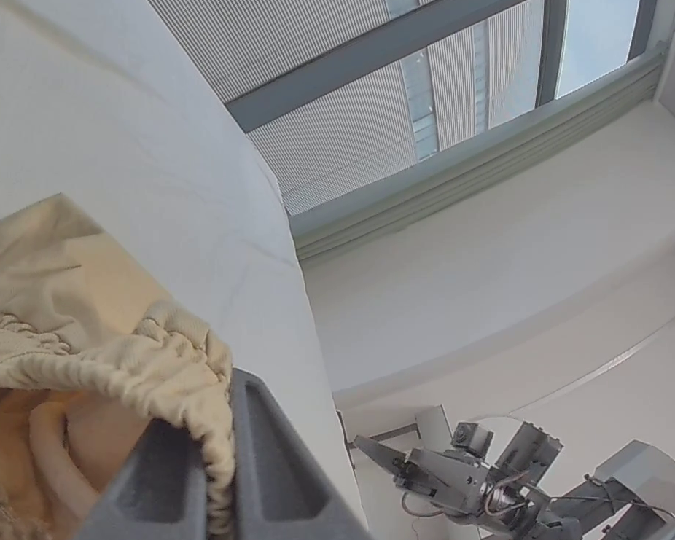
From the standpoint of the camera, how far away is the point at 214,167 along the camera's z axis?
2.840 feet

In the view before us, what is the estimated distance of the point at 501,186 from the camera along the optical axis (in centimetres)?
224.6

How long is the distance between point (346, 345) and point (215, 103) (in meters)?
1.481

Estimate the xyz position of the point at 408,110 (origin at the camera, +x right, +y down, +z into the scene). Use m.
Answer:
(0.361, -0.718, 1.706)

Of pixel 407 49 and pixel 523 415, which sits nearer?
pixel 407 49

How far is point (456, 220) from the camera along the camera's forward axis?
7.368ft

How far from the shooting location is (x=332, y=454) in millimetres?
1035

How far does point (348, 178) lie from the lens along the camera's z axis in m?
1.972

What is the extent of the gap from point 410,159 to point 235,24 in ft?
3.932

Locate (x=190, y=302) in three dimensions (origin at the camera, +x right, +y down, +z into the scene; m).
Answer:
(-0.212, 0.054, 0.538)

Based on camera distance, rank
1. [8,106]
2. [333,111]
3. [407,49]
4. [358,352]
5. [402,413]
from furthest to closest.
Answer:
[402,413] > [358,352] > [333,111] > [407,49] > [8,106]

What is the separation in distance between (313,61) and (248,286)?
104.2 centimetres

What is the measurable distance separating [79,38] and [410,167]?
174.0 cm

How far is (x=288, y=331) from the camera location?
1003 mm

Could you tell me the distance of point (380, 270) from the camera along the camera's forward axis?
2.246 metres

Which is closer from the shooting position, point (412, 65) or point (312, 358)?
point (312, 358)

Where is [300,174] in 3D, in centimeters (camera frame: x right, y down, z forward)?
(-16.8, -45.8, 180.8)

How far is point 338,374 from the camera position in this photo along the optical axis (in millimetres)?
2123

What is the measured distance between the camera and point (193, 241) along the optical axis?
2.010 ft

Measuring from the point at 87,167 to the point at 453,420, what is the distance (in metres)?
2.587

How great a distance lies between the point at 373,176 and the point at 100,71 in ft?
5.545

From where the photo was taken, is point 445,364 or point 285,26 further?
point 445,364

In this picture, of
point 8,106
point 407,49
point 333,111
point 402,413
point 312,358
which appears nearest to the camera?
point 8,106
